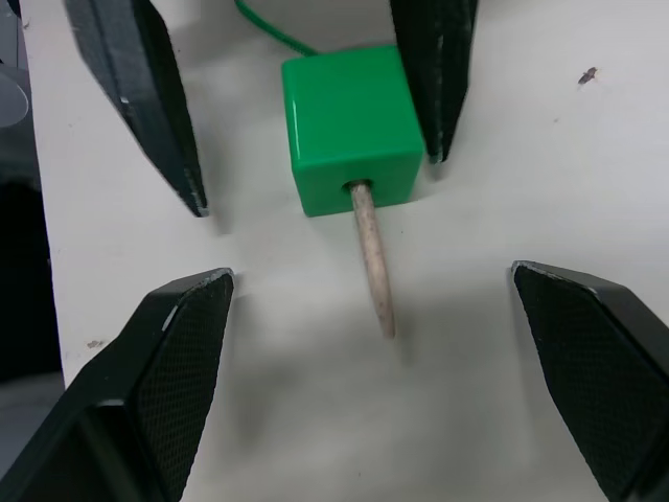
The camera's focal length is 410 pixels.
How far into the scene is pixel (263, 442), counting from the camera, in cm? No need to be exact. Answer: It's about 10 centimeters away.
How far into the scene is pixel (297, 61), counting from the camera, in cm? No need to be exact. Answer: It's about 10 centimeters away.
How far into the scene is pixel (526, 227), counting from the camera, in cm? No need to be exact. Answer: It's about 11 centimeters away.
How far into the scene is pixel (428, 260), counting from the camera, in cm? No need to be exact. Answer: It's about 11 centimeters away.
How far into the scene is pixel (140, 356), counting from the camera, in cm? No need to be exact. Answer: It's about 6 centimeters away.
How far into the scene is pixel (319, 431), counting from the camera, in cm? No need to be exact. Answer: It's about 10 centimeters away.
